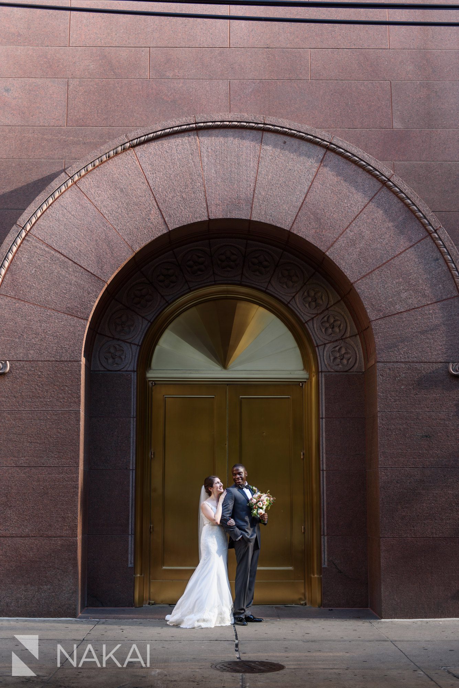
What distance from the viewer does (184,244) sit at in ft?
37.9

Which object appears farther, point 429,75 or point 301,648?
point 429,75

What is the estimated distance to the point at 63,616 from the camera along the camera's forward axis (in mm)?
9641

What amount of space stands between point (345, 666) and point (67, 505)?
14.7 feet

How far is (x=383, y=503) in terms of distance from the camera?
391 inches

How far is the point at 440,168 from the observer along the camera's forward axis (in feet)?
36.7

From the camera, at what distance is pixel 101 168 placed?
10570 mm

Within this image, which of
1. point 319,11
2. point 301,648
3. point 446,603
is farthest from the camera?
point 319,11

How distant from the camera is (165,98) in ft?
36.8

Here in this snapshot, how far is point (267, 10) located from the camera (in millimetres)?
11500

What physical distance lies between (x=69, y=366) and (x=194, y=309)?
261cm

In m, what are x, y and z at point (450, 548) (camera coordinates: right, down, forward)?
(3.10, 2.87, 9.83)

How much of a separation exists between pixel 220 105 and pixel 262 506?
6.27 meters

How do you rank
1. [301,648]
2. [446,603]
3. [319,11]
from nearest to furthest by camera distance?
[301,648], [446,603], [319,11]

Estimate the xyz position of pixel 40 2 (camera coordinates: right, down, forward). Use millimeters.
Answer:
(-3033, -5483, 11250)

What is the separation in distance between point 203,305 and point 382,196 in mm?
3424

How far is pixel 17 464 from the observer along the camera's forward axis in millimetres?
9906

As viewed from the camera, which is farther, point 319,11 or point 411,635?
point 319,11

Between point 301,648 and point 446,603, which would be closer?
point 301,648

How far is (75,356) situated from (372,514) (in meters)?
4.97

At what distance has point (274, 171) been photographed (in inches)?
421

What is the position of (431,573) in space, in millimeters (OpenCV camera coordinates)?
(2829, 3211, 9797)

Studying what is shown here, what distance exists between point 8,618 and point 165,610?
90.8 inches
